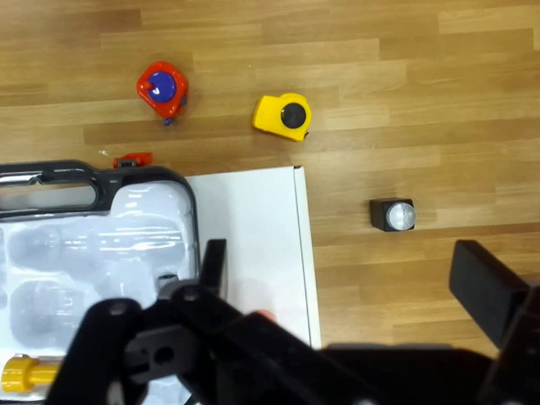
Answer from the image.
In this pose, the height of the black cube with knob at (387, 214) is 6.4 centimetres.
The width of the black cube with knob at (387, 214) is 3.7 centimetres.
